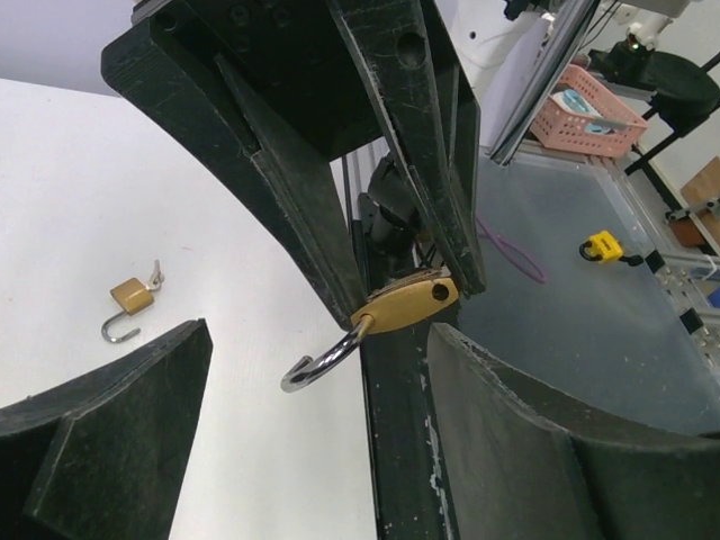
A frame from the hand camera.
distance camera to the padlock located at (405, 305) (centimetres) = 16
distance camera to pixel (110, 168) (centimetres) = 65
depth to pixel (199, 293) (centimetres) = 56
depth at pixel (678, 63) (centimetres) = 163
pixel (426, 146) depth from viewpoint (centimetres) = 15
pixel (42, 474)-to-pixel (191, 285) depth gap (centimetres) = 50
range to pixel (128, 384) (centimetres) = 9
